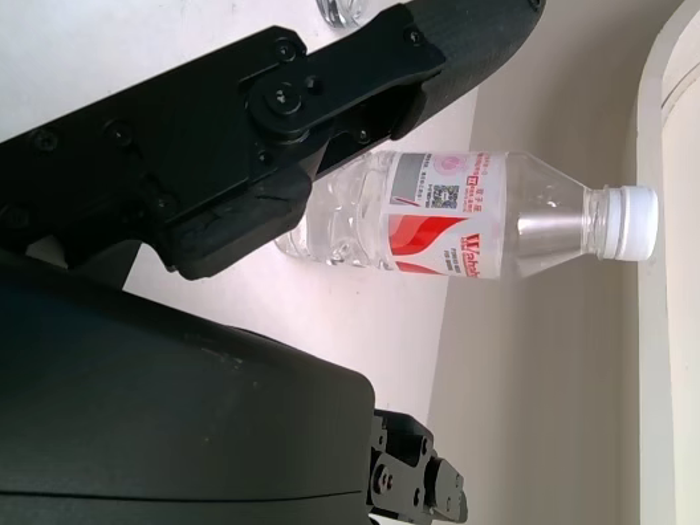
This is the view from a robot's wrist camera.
Along the viewing direction, how far away is the surface at (37, 41)? A rough figure will do. Write numbers in words.
Answer: Fourteen centimetres.
What's the distance from my viewpoint to the surface at (499, 212)? A rough figure will do. Write numbers in words.
Answer: Twenty-six centimetres.
As seen in the photo, which lies farther from the camera: the surface at (442, 214) or the surface at (122, 7)?
Answer: The surface at (442, 214).
Length of the straight line joining the surface at (158, 96) and the surface at (158, 55)? A rough figure will do. Write numbers in words.
Answer: Thirteen centimetres.
farther from camera: the surface at (48, 53) or the surface at (158, 55)?
Answer: The surface at (158, 55).
How far is the surface at (158, 96) from me, looking through this camera? A rough figure will do. Write numbers in words.
Answer: Eight centimetres.
Could you work out the distance between the surface at (499, 212) and the surface at (37, 41)? A rough figure will do. Write numbers in words.
Answer: Twenty centimetres.
